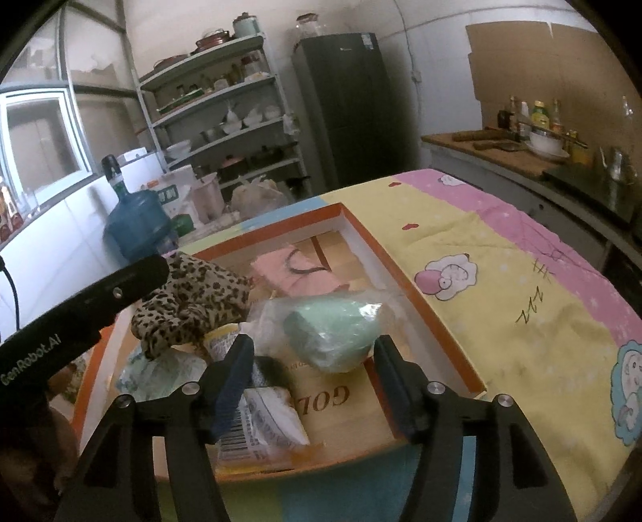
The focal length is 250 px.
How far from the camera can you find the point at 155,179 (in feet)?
3.254

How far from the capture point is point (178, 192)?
1.079m

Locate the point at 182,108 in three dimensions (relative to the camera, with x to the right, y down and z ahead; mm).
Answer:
(-936, -1173, 1261)

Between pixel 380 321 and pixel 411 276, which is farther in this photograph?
pixel 411 276

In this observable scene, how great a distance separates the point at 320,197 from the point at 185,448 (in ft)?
1.246

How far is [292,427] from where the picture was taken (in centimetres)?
9.4

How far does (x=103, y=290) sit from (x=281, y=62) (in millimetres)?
2234

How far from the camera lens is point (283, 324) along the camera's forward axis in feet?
0.414

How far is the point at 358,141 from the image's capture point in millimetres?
1575

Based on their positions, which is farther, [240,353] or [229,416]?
[240,353]

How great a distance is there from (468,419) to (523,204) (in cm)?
77.8

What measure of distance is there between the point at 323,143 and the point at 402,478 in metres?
1.936

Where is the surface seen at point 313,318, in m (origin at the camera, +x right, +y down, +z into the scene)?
(-0.001, 0.021, 0.118)

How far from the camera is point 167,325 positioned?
0.132 m

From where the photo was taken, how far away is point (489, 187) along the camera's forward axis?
0.636 meters

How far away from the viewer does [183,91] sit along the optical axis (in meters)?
1.384

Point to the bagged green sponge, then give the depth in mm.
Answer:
(333, 333), 113 mm

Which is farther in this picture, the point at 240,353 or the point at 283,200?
the point at 283,200
